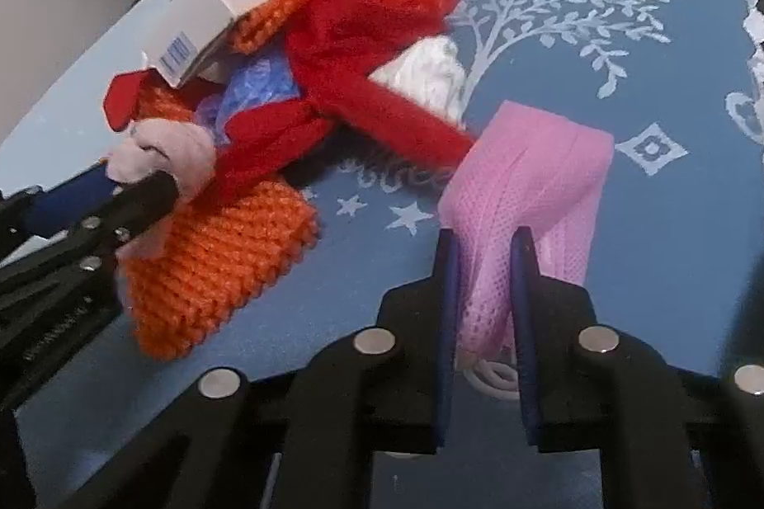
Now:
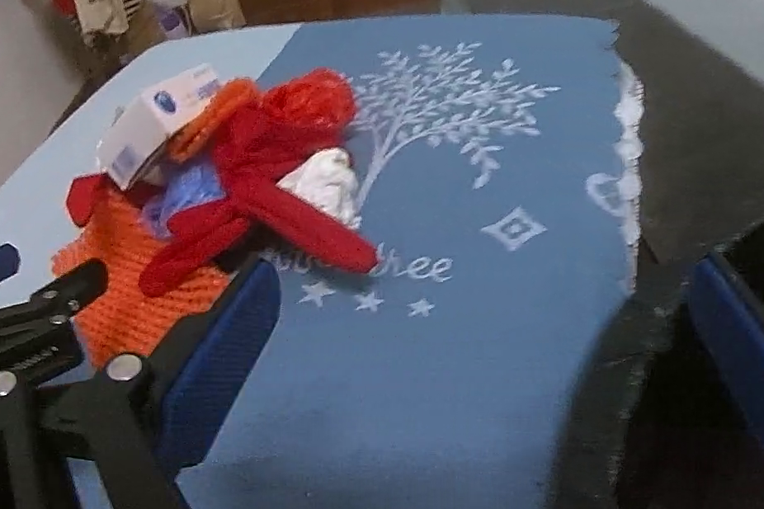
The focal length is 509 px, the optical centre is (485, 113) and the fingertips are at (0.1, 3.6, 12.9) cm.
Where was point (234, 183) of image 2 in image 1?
[312, 78]
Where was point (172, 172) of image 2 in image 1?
[233, 67]
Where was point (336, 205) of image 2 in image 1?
[443, 104]
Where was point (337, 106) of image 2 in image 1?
out of view
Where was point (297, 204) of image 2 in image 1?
[395, 101]
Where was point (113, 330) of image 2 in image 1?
[157, 268]
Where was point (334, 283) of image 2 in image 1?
[432, 204]
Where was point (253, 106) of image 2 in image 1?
out of view
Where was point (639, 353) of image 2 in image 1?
out of view
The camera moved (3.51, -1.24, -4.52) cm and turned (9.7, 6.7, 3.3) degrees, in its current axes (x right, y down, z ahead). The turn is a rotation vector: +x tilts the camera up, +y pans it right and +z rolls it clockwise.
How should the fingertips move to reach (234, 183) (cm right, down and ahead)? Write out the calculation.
Same point in image 1: (312, 78)
Lens distortion: too large to triangulate
Depth: about 24.2 cm
Right of the camera: about -13.2 cm
Down from the camera: about 3.7 cm
Offset = (right, down, depth) - fingertips = (-13.2, 3.7, 24.2) - (0.1, 3.6, 12.9) = (-13.3, 0.1, 11.3) cm
Between the fingers? no
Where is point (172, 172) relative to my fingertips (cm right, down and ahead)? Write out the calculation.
Same point in image 1: (233, 67)
Lens distortion: too large to triangulate
Depth: about 25.7 cm
Right of the camera: about -18.5 cm
Down from the camera: about 3.5 cm
Offset = (right, down, depth) - fingertips = (-18.5, 3.5, 25.7) - (0.1, 3.6, 12.9) = (-18.6, -0.1, 12.8) cm
Between the fingers? no
